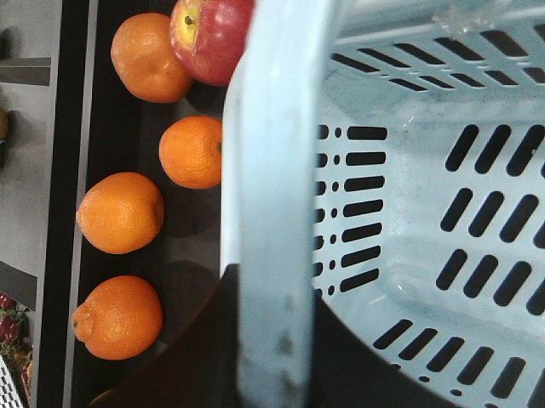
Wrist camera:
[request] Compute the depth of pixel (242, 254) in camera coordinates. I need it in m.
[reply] 0.074 metres
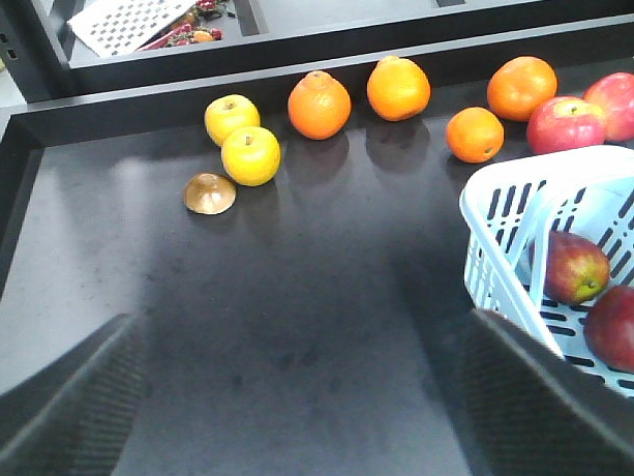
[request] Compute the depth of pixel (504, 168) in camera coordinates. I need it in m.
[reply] 0.506 metres
